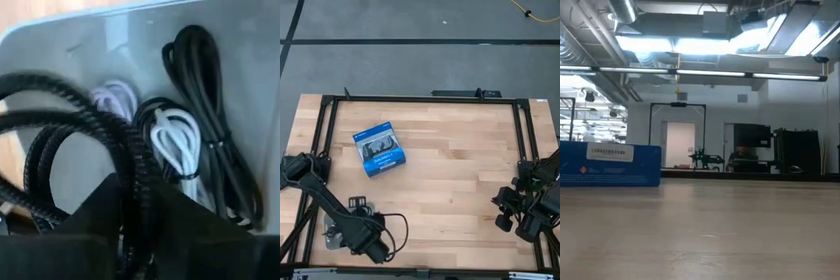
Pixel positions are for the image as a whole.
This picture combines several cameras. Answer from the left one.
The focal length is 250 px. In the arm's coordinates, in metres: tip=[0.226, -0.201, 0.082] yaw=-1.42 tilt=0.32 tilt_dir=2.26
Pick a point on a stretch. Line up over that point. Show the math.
Stretch: pixel (139, 183)
Going straight down, the gripper lands at: (153, 111)
Error right in the picture: about 0.006 m (measured in the arm's xy plane; from this camera angle, the point appears left of the landing spot)
Error up in the picture: about 0.015 m (measured in the arm's xy plane; from this camera angle, the point appears below the landing spot)
Picture right, in the arm's axes = (cos(yaw), sin(yaw)) = (cos(-1.42), sin(-1.42)) = (0.150, -0.989)
Picture up, in the arm's axes = (-sin(yaw), cos(yaw)) = (0.989, 0.150)
Move = error right * picture right + error up * picture up = 0.006 * (0.150, -0.989) + 0.015 * (0.989, 0.150) = (0.016, -0.004) m
Target = tip + move = (0.226, -0.201) + (0.016, -0.004) = (0.242, -0.205) m
Distance to move = sqrt(0.016^2 + (-0.004)^2) = 0.016 m
Lined up before moving (within 0.02 m)? 0.016 < 0.02, so yes
